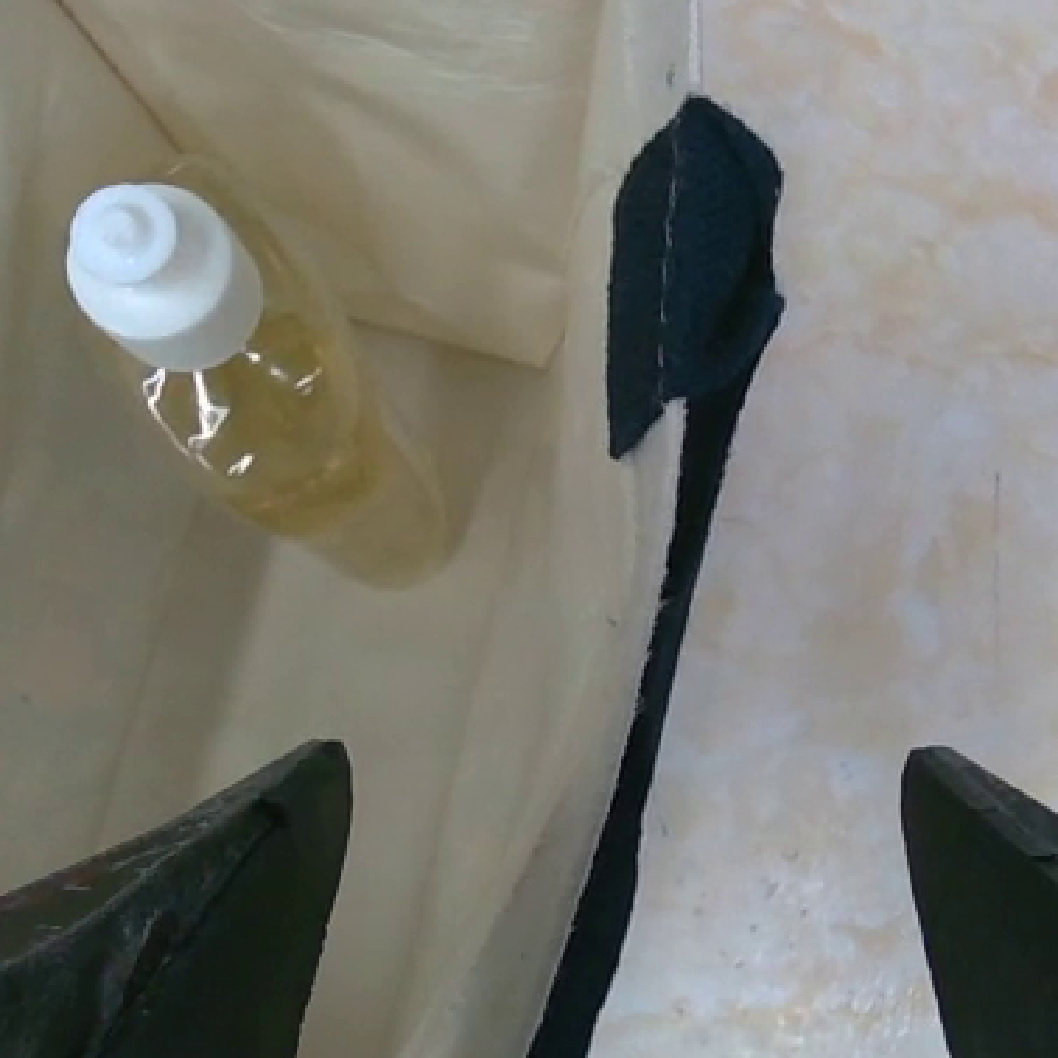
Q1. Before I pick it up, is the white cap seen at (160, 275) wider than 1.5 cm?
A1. Yes.

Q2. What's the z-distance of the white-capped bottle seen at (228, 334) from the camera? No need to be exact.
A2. It's roughly 21 cm from the lens.

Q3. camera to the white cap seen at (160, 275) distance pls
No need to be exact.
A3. It's roughly 19 cm from the lens.

